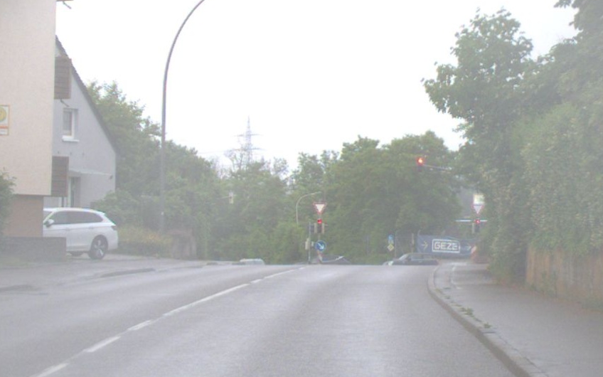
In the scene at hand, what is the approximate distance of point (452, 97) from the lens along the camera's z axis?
1772 inches

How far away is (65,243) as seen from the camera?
63.6m

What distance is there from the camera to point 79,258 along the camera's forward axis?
63.5 meters

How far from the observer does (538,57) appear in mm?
46278

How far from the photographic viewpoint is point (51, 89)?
215ft
